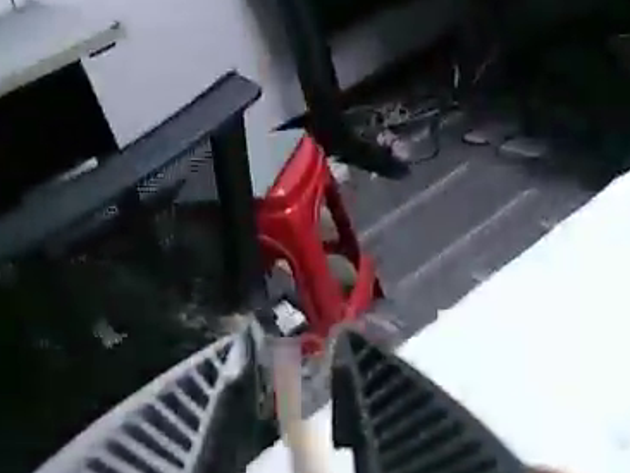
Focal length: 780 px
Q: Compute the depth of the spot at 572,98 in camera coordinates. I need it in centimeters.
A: 207.2 centimeters.
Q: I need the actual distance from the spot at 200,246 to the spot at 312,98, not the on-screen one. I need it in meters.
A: 1.848 meters.
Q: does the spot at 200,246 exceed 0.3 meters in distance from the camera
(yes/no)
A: Yes.
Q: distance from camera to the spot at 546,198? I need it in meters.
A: 1.978 meters.
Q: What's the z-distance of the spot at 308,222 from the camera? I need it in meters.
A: 1.494 meters.
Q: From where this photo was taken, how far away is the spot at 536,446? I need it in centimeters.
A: 45.7 centimeters.
